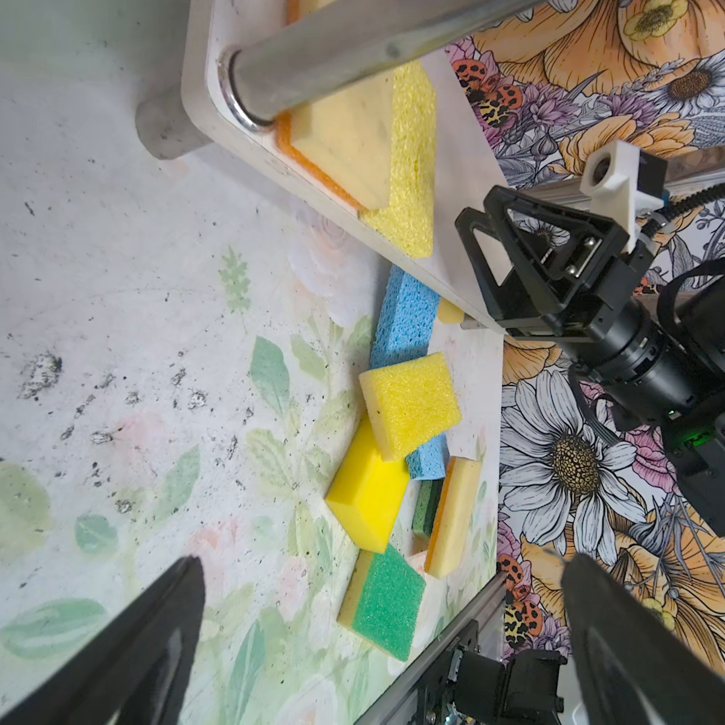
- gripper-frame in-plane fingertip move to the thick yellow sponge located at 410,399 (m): 0.019 to the right; 0.103 down
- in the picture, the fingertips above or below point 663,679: above
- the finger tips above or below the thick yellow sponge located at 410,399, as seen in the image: below
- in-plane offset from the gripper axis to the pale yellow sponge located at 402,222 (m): 0.009 to the right; 0.039 up
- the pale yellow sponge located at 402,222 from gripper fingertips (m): 0.207
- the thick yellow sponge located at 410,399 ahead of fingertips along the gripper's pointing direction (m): 0.230
